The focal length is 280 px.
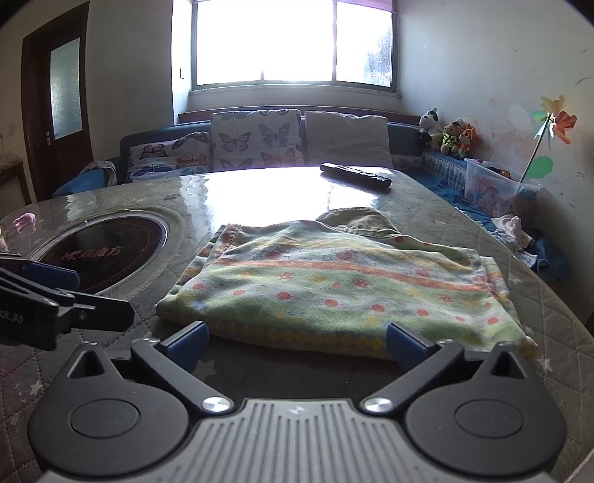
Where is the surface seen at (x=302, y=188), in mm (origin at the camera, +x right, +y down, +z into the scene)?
(12, -128, 508)

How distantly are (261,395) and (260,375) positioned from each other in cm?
1.7

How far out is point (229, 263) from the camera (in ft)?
0.834

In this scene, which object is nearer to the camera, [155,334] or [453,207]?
[155,334]

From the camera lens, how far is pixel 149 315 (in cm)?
22.0

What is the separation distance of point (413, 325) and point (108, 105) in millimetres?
2443

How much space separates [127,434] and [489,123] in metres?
2.048

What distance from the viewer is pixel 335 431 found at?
4.7 centimetres

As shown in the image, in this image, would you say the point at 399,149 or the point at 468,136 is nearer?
the point at 468,136

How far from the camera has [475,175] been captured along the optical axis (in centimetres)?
126.6

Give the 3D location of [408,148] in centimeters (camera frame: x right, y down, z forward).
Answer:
(85.9, -83.9, 188.7)

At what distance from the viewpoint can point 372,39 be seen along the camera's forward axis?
2179mm

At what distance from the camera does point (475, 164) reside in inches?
48.65

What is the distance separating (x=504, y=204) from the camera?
1090 mm

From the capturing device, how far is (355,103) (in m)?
2.410

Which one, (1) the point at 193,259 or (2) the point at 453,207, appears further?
(2) the point at 453,207

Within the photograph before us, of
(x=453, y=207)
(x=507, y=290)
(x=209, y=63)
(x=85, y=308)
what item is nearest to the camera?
(x=85, y=308)

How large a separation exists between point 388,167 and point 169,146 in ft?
5.019

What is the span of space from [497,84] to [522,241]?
109.2 centimetres

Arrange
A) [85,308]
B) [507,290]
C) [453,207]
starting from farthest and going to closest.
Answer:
[453,207], [507,290], [85,308]

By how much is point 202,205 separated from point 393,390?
1.430 ft

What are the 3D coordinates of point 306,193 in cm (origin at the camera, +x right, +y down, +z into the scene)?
(1.8, -11.2, 48.1)

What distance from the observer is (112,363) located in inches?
2.55
